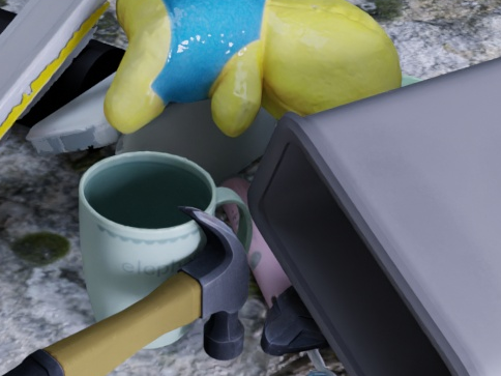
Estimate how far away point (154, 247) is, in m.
0.551
